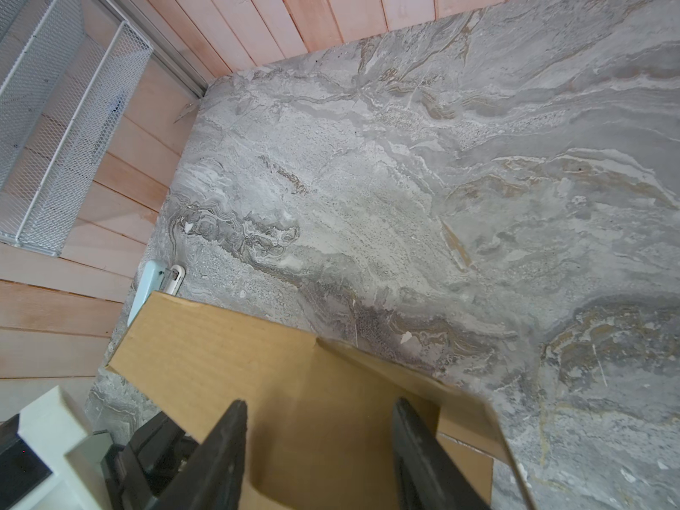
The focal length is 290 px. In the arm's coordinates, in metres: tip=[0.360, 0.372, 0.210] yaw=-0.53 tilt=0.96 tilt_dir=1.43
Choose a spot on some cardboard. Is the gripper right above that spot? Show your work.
Cardboard: pixel (199, 355)
Where the gripper would land: (323, 416)
Gap right in the picture: about -0.070 m
Gap up in the picture: about 0.020 m
Picture right, in the arm's axes = (cos(yaw), sin(yaw)) = (cos(-0.53), sin(-0.53)) = (0.863, -0.506)
Picture up, in the arm's axes = (-sin(yaw), cos(yaw)) = (0.506, 0.863)
Move = gap right * picture right + gap up * picture up = -0.070 * (0.863, -0.506) + 0.020 * (0.506, 0.863) = (-0.050, 0.053) m
Target = tip + move = (0.360, 0.372) + (-0.050, 0.053) = (0.310, 0.425) m
Distance to move = sqrt((-0.050)^2 + 0.053^2) = 0.073 m
Lined up (within 0.02 m)? 0.073 >= 0.02, so no
